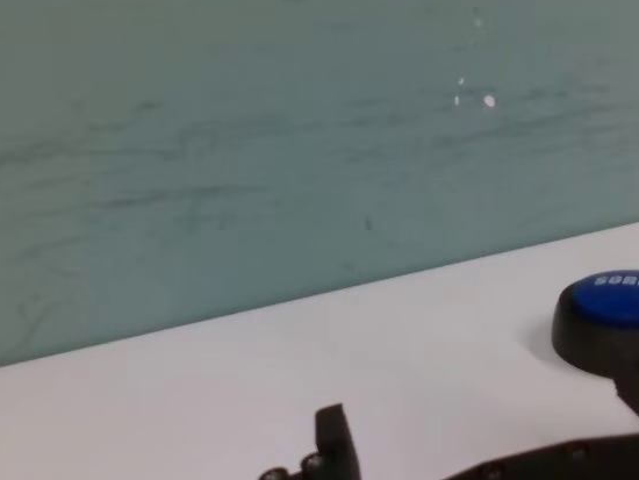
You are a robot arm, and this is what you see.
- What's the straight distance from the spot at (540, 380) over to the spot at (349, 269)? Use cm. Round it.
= 20
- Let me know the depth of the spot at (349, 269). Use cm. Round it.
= 55
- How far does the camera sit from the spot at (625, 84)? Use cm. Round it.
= 55
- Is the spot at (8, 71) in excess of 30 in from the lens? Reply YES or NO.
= NO
